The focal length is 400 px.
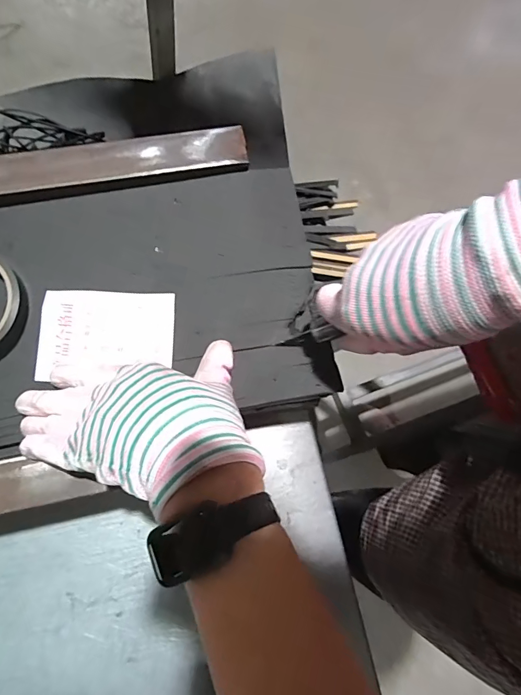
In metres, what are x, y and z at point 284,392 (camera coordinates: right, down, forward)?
(0.016, 0.036, 0.323)

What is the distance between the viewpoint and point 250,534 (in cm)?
18.5

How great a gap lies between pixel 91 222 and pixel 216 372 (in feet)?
0.588

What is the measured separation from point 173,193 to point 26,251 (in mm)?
135

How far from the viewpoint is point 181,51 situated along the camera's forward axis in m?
1.620

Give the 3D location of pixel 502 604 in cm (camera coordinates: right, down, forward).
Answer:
(19.8, 21.5, 35.1)

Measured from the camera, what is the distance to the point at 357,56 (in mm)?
1776

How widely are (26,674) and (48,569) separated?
7.7cm

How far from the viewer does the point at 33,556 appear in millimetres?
322

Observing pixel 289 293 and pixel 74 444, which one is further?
pixel 289 293

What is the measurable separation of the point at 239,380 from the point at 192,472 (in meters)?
0.129

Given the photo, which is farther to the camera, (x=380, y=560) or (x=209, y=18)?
(x=209, y=18)

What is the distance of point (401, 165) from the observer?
165.5 cm

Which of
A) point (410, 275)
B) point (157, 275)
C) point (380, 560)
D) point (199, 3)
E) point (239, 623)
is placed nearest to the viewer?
point (239, 623)

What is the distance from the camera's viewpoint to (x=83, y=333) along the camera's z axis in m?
0.312

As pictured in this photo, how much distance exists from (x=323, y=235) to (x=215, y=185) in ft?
3.394

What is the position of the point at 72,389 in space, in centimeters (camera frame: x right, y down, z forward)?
(-14.0, 3.1, 28.1)

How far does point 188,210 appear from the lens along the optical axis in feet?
1.153

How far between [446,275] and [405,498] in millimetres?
415

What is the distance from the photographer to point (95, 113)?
1215mm

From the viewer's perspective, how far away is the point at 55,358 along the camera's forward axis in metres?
0.303

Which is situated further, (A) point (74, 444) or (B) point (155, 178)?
(B) point (155, 178)

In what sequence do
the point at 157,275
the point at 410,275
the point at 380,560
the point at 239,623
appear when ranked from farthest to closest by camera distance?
the point at 380,560
the point at 157,275
the point at 410,275
the point at 239,623
